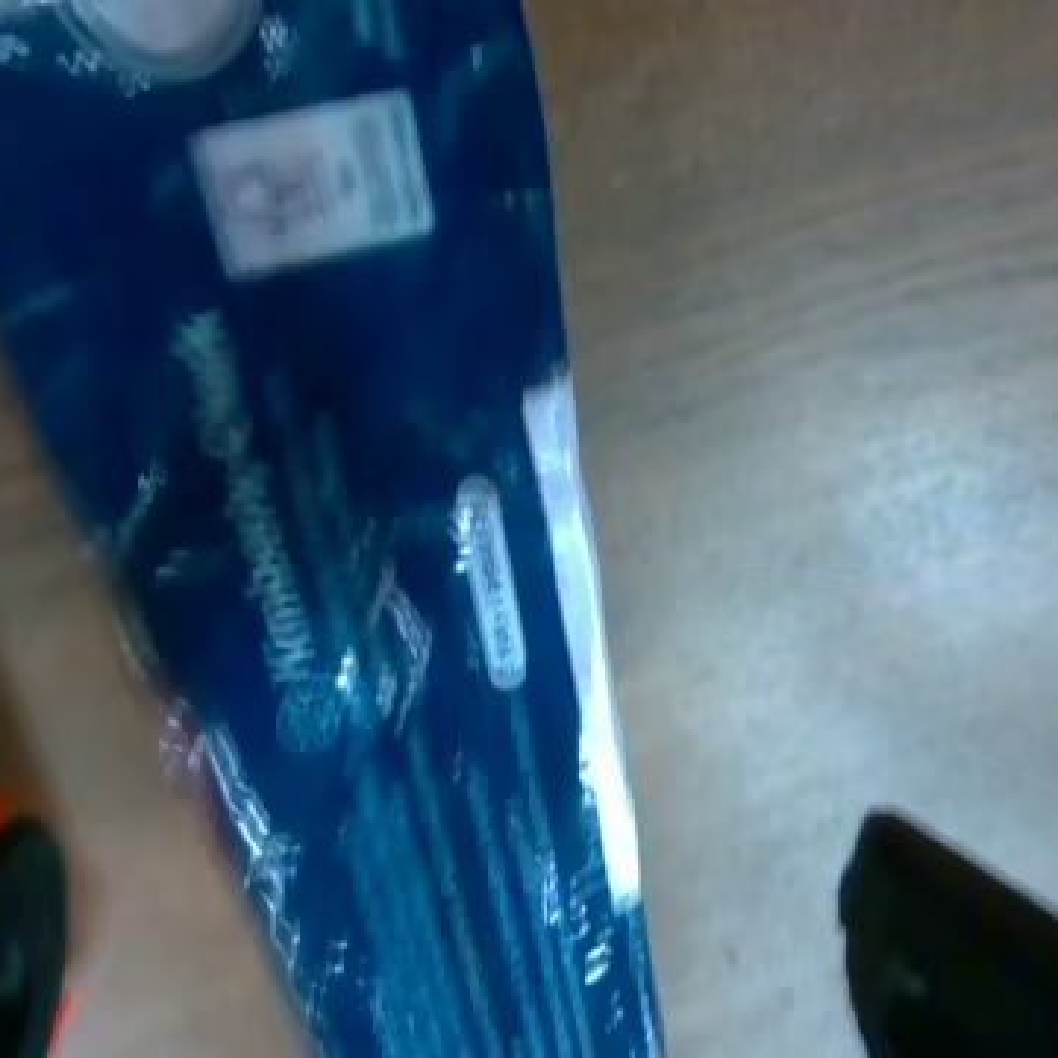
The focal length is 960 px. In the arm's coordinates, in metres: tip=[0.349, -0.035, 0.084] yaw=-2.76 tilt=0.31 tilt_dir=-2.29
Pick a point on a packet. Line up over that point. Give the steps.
Packet: at (236, 174)
Spot straight below the gripper: (430, 750)
Error right in the picture ≈ -0.019 m
Error up in the picture ≈ 0.066 m
Picture right, in the arm's axes = (cos(yaw), sin(yaw)) = (cos(-2.76), sin(-2.76)) = (-0.928, -0.372)
Picture up, in the arm's axes = (-sin(yaw), cos(yaw)) = (0.372, -0.928)
Move = error right × picture right + error up × picture up = -0.019 × (-0.928, -0.372) + 0.066 × (0.372, -0.928) = (0.042, -0.054) m
New position = tip + move = (0.349, -0.035) + (0.042, -0.054) = (0.391, -0.089) m
Length of the move = √(0.042² + (-0.054)²) = 0.068 m
Lined up already (within 0.02 m)? 0.068 ≥ 0.02, so no
